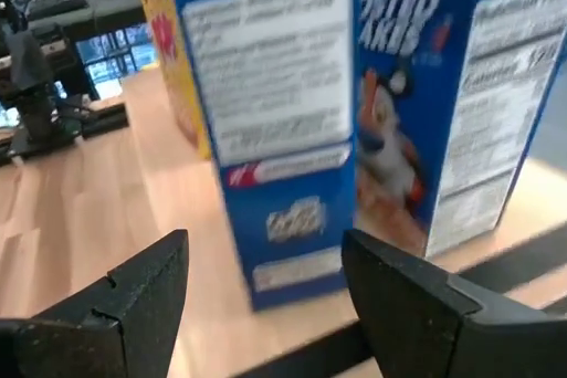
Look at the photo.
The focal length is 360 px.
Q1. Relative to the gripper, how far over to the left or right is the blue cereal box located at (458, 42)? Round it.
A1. Right: 0.05 m.

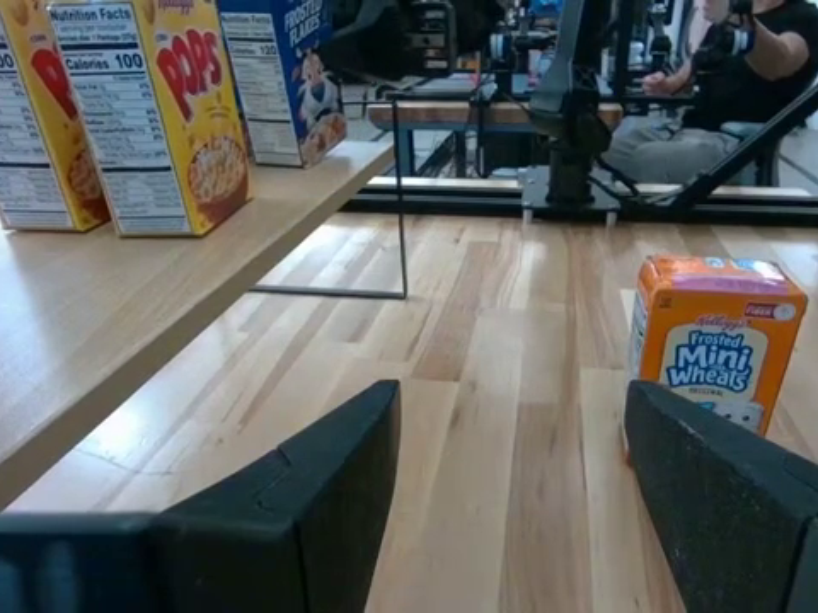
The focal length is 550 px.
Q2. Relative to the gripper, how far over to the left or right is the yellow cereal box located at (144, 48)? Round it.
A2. Left: 0.15 m.

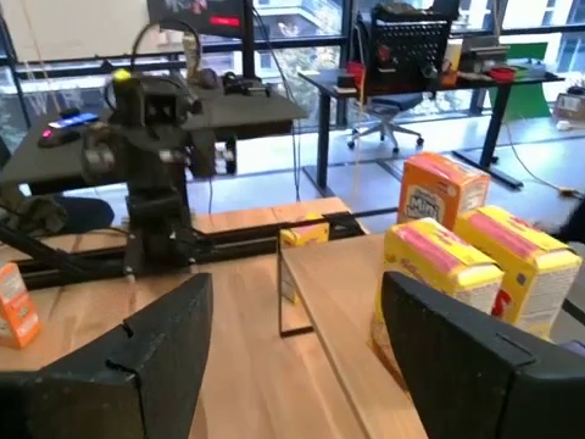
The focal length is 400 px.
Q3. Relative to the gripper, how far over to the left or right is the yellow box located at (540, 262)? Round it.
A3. Right: 0.17 m.

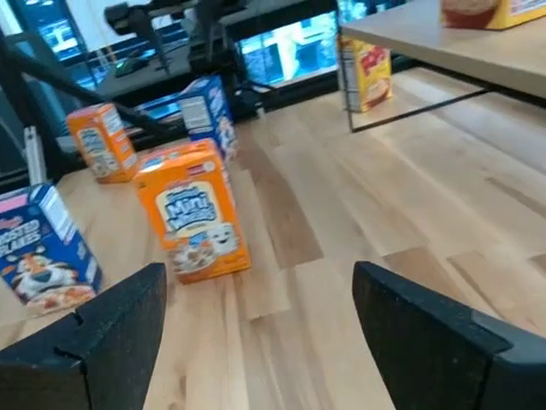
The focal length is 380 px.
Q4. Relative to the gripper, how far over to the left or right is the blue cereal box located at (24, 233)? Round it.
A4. Left: 0.20 m.

